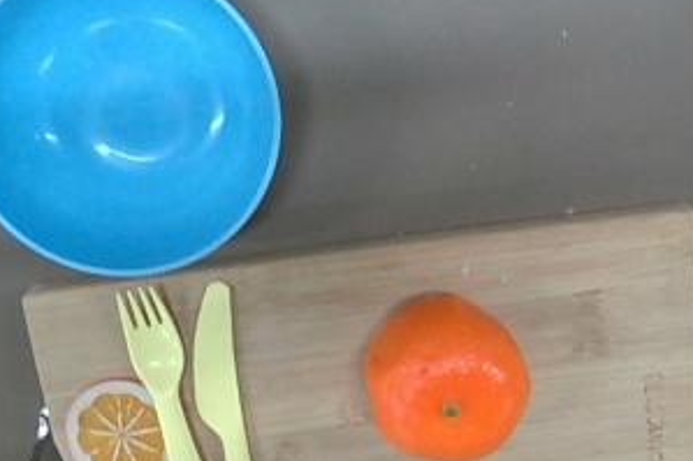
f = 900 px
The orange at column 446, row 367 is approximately three inches in width.
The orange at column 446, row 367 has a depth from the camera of fifteen inches.
